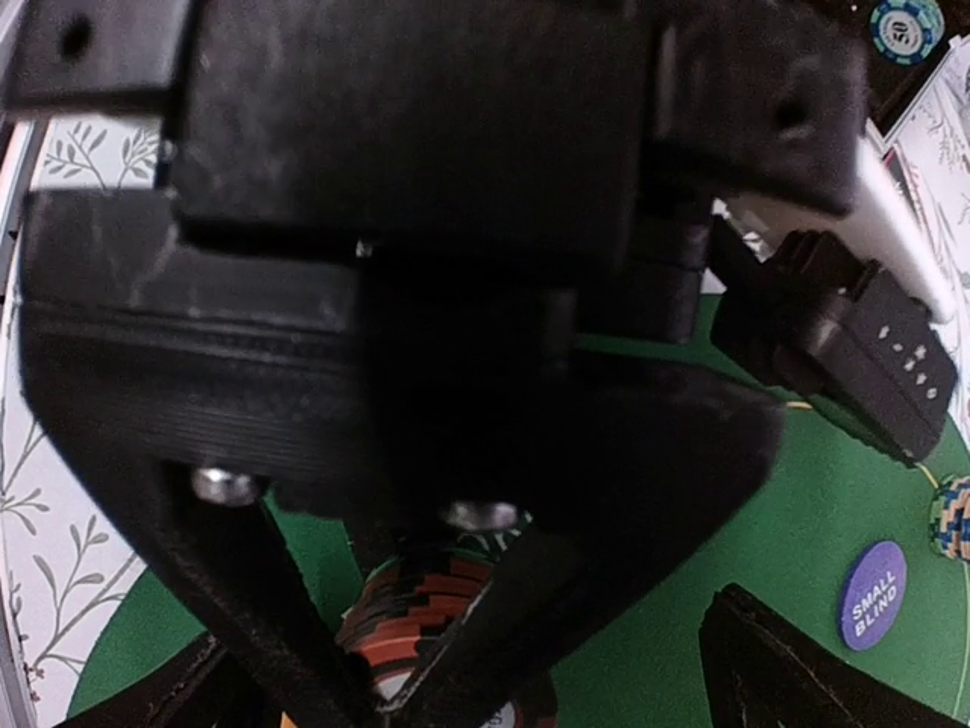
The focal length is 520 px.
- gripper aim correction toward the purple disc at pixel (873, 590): right 15 cm and down 6 cm
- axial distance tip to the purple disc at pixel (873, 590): 4 cm
